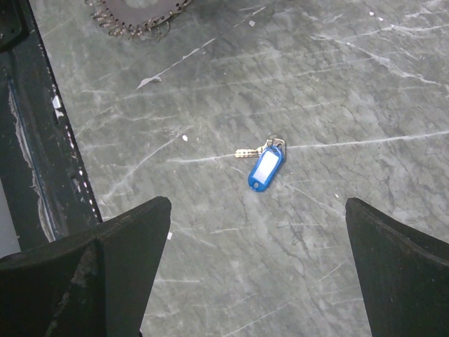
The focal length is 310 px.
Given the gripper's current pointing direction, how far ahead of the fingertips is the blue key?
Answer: 117 mm
